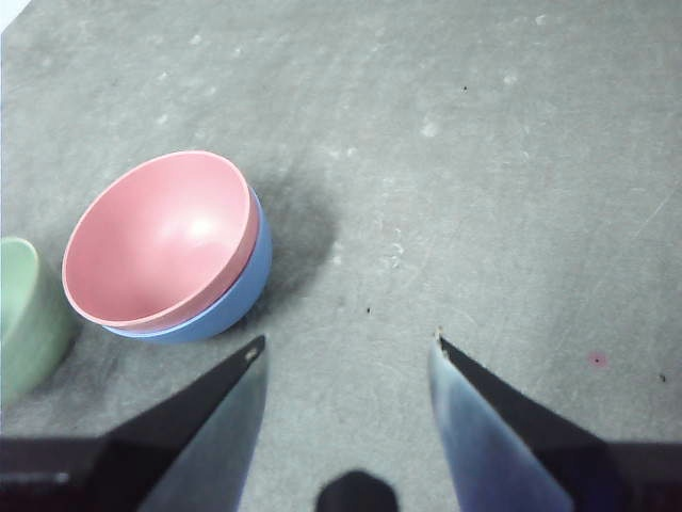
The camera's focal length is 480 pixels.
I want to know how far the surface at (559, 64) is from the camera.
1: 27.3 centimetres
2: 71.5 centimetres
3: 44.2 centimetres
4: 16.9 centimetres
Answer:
3: 44.2 centimetres
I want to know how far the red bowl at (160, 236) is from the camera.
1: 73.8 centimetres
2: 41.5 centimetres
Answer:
2: 41.5 centimetres
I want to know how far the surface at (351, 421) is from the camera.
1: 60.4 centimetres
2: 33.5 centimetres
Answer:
2: 33.5 centimetres
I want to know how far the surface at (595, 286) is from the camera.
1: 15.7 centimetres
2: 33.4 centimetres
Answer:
2: 33.4 centimetres
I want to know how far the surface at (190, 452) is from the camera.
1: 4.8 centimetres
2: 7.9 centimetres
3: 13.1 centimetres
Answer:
2: 7.9 centimetres
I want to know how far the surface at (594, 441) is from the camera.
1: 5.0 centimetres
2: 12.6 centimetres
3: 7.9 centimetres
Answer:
3: 7.9 centimetres
